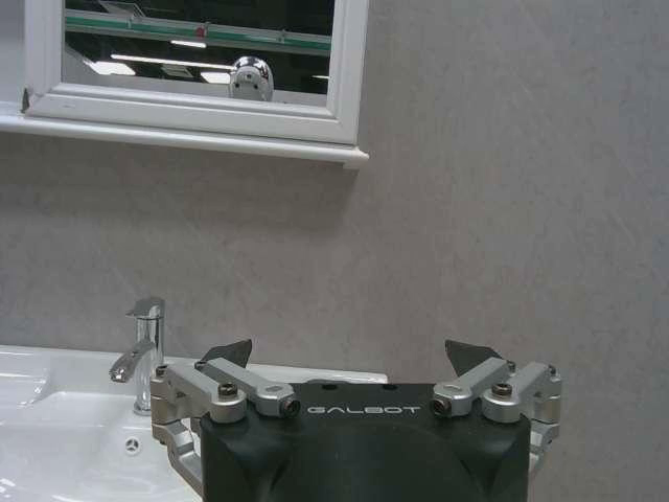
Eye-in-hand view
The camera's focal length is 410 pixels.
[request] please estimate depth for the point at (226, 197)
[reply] 0.680 m.
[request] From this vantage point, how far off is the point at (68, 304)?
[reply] 0.684 m.
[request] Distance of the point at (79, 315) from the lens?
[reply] 0.689 m.
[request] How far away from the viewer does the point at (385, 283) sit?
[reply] 0.744 m.
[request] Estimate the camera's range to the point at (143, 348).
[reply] 0.617 m.
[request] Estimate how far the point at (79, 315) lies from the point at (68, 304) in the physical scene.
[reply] 0.025 m.
